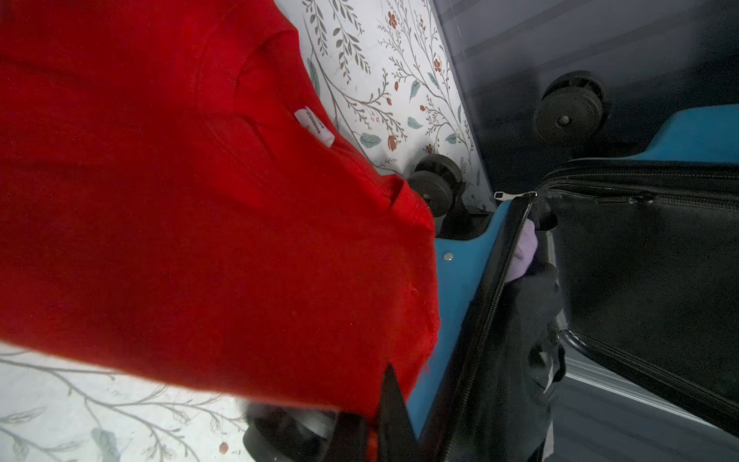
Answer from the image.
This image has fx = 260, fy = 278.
Query: how much behind the surface at (93,95) is the surface at (632,96)
Answer in centimetres.
Result: It's 20.2 cm deeper.
Query: From where the camera is, is the surface at (522,417) the more distant one compared to the surface at (321,34)?
Result: yes
Query: Depth reading at the surface at (642,211)? Answer in centimetres.
Result: Approximately 23.4 cm.
Query: Give me the depth of the surface at (537,308). Answer in centimetres.
Result: It's 29.6 cm away.
Query: How far is the surface at (195,442) from where the picture was taken? Answer in centimetres.
Result: 17.3 cm from the camera.
Query: Let me check the distance from the surface at (321,34) to the surface at (93,95). Answer in centimetres.
Result: Just about 17.2 cm.
